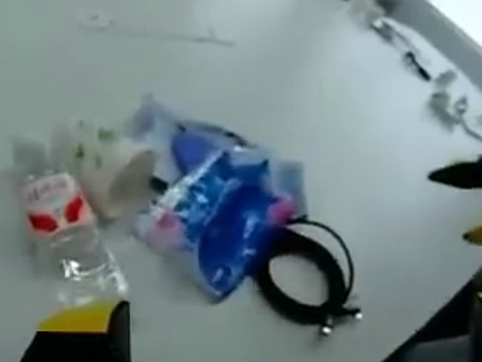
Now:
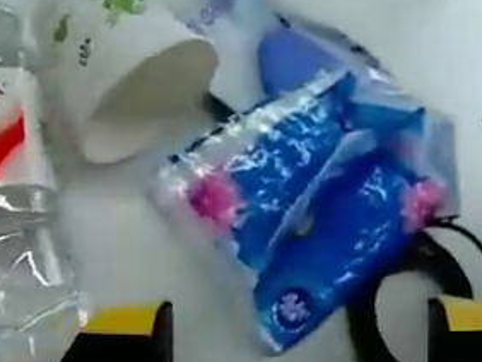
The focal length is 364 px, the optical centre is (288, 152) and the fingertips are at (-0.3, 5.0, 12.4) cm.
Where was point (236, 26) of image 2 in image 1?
[157, 136]
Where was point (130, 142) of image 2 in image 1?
[119, 207]
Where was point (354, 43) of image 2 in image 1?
[227, 131]
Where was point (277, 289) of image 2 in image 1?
[212, 267]
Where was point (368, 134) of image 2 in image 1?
[239, 180]
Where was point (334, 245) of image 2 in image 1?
[233, 241]
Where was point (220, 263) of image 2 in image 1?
[180, 260]
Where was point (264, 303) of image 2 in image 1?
[206, 274]
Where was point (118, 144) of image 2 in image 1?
[115, 207]
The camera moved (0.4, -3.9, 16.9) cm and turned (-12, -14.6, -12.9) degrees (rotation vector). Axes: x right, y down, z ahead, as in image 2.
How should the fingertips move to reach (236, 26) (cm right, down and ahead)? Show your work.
Same point in image 1: (157, 136)
Lens distortion: too large to triangulate
Estimated depth ≈ 22.6 cm
Right of the camera ≈ -3.4 cm
Down from the camera ≈ -8.2 cm
From the fingertips = (right, down, depth) − fingertips = (-3.4, -8.2, 22.6) − (-0.3, 5.0, 12.4) = (-3.1, -13.2, 10.2) cm
Between the fingers? no
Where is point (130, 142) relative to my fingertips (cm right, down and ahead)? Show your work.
Same point in image 1: (119, 207)
Lens distortion: too large to triangulate
Estimated depth ≈ 16.1 cm
Right of the camera ≈ -7.5 cm
Down from the camera ≈ -0.5 cm
From the fingertips = (right, down, depth) − fingertips = (-7.5, -0.5, 16.1) − (-0.3, 5.0, 12.4) = (-7.2, -5.5, 3.7) cm
Between the fingers? no
